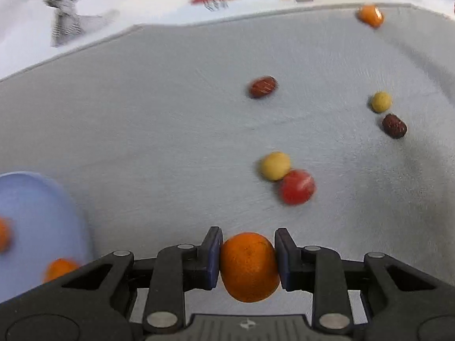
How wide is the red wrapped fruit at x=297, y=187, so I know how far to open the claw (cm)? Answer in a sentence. The real width of the red wrapped fruit at x=297, y=187 is roughly 3 centimeters.
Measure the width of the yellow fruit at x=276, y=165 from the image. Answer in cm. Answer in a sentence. A gripper closing on the yellow fruit at x=276, y=165 needs an opening of about 3 centimeters.
